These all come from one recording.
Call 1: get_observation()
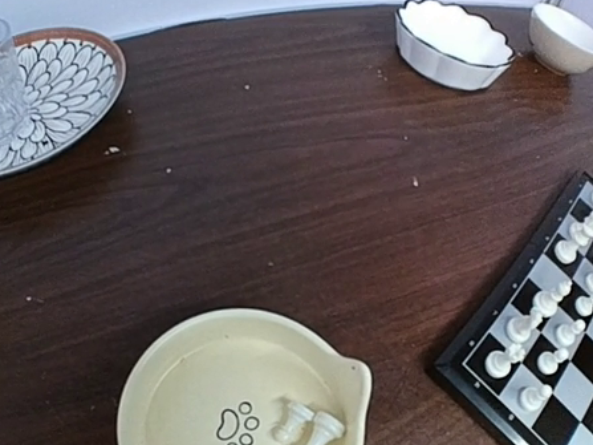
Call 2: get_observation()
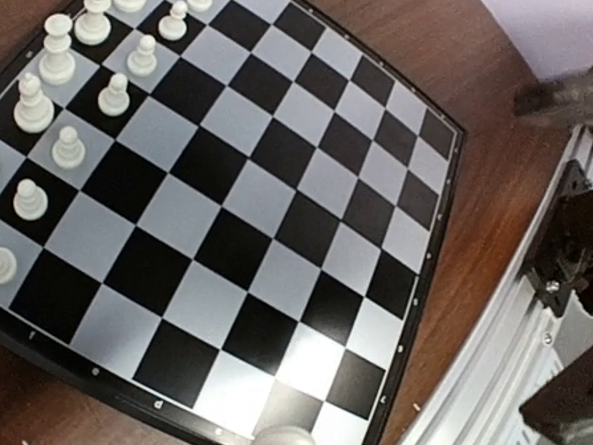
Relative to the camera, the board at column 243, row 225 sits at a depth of 8.8 in.
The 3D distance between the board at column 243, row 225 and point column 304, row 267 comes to 1.6 in.
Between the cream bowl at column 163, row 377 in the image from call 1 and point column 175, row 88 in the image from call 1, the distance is 10.7 in.
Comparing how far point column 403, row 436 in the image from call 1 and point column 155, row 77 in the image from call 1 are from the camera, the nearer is point column 403, row 436 in the image from call 1.
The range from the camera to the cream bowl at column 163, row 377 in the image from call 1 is 9.3 in.
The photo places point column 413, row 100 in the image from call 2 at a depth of 12.4 in.
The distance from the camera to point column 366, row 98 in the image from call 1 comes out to 16.6 in.
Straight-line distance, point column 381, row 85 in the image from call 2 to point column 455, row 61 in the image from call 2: 5.5 in.
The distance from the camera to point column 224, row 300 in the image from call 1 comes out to 11.1 in.
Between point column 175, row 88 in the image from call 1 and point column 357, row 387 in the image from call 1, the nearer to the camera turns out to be point column 357, row 387 in the image from call 1.
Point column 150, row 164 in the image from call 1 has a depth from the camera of 13.5 in.
